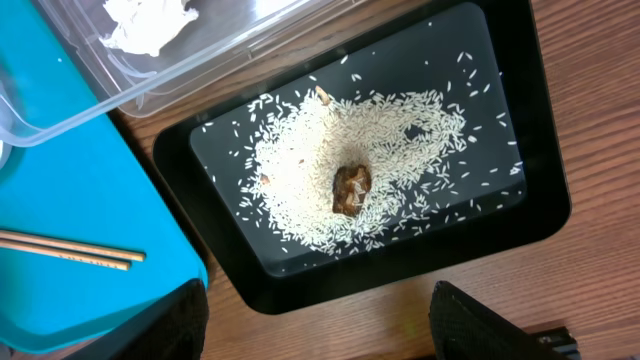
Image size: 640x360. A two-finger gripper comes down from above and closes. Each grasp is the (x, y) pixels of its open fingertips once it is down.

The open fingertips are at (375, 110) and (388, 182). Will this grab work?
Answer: No

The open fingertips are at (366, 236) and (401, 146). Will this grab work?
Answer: No

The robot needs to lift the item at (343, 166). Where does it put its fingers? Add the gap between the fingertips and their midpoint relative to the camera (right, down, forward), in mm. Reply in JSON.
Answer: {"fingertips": [[337, 155], [355, 219]], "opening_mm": 61, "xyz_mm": [25, 8, 275]}

